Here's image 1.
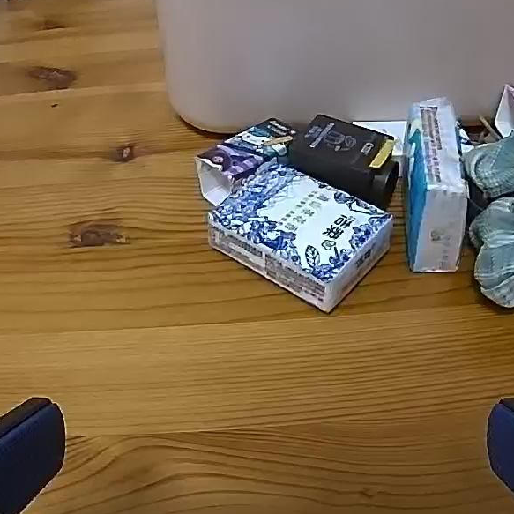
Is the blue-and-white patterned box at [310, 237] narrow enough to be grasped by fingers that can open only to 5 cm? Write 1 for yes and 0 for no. 0
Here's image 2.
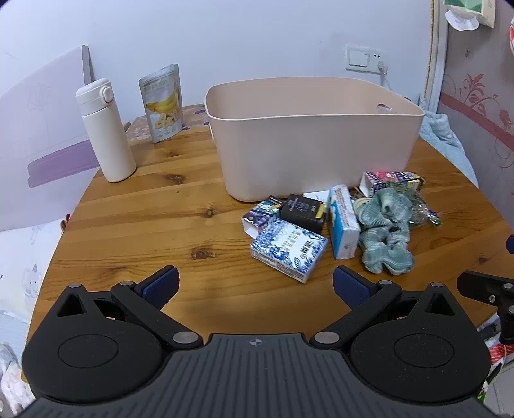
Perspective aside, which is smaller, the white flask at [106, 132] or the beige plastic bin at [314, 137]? white flask
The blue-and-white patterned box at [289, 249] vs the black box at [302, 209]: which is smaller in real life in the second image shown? black box
